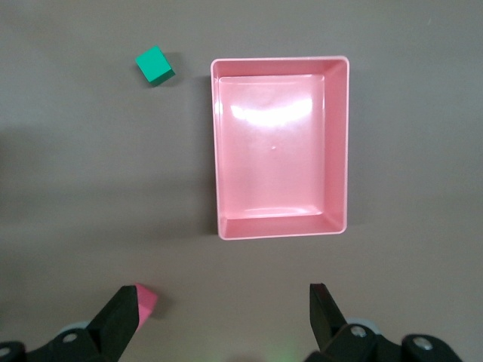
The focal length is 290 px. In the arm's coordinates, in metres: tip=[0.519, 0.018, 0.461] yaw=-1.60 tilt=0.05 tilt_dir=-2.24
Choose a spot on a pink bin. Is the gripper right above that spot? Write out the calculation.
Pink bin: at (278, 226)
Spot straight below the gripper: (226, 178)
Offset right in the image ~ 0.103 m
Offset up in the image ~ -0.094 m
Image right, in the arm's axes = (cos(yaw), sin(yaw)) = (cos(-1.60), sin(-1.60)) = (-0.029, -1.000)
Image up, in the arm's axes = (-sin(yaw), cos(yaw)) = (1.000, -0.029)
Move = offset right * image right + offset up * image up = 0.103 * (-0.029, -1.000) + (-0.094) * (1.000, -0.029) = (-0.097, -0.100) m
New position = tip + move = (0.519, 0.018) + (-0.097, -0.100) = (0.422, -0.082) m
Length of the move = sqrt((-0.097)**2 + (-0.100)**2) = 0.139 m
Lined up (within 0.02 m)? 0.139 >= 0.02, so no
